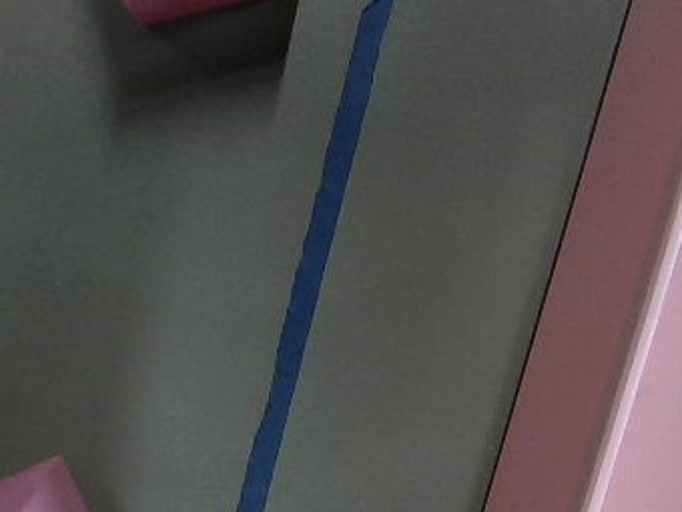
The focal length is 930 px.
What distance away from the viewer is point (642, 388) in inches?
13.85

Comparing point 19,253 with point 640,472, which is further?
point 640,472

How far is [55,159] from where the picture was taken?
0.329 metres

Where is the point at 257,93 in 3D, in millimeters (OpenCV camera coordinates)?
(-30, -59, 333)

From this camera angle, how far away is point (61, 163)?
32.9cm

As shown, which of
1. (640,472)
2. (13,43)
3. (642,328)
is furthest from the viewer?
(640,472)

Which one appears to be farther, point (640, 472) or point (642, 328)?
point (640, 472)

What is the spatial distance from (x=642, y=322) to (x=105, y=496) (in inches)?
7.97

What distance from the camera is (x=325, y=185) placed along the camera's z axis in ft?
1.107

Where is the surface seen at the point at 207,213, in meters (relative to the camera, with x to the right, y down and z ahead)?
(-0.049, -0.015, 0.335)

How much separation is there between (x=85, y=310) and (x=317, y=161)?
101mm

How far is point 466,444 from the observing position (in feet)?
1.147

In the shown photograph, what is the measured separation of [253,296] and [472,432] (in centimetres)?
9.5

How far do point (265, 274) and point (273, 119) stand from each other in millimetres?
56

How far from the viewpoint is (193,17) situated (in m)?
0.329

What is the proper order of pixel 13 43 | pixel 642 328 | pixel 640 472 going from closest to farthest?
pixel 642 328
pixel 13 43
pixel 640 472

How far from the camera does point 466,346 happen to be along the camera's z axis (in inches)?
13.64

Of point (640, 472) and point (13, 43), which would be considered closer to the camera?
point (13, 43)

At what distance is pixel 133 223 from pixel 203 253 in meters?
0.028

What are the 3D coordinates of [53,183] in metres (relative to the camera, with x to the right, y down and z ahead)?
(-0.105, -0.026, 0.329)

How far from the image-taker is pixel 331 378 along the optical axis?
13.52 inches

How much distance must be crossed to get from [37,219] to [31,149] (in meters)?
0.026

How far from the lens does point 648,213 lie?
264 millimetres
